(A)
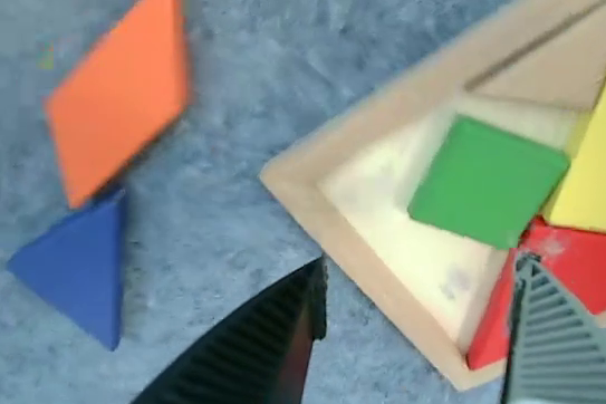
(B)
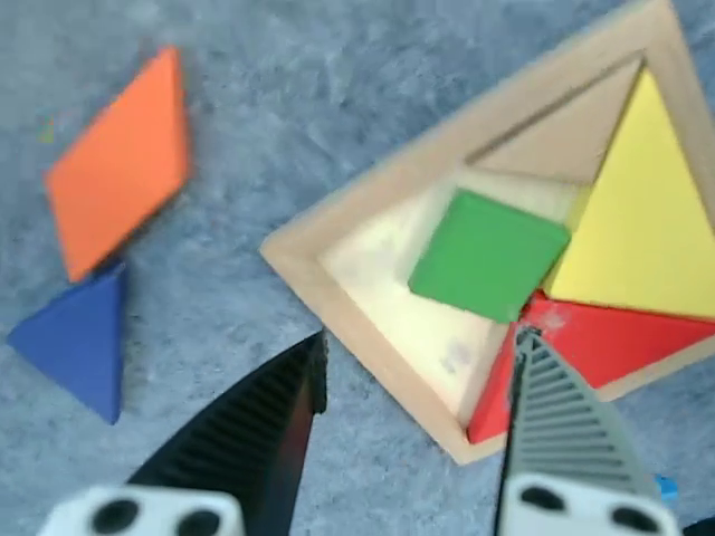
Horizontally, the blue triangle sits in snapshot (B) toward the left.
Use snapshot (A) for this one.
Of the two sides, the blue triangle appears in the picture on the left.
